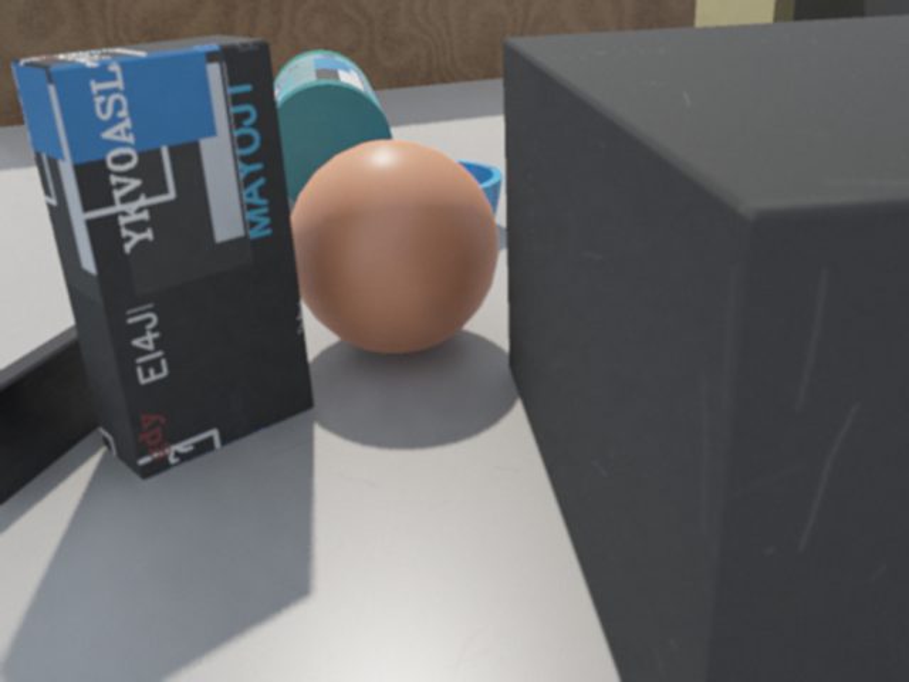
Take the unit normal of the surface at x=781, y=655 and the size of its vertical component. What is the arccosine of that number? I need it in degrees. 90
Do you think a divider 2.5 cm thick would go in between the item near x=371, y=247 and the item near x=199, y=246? no
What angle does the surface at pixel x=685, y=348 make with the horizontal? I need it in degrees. 90
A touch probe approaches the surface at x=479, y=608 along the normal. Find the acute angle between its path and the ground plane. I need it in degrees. 90
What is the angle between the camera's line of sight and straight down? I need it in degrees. 65
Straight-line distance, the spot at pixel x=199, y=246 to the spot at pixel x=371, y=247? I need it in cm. 5.0
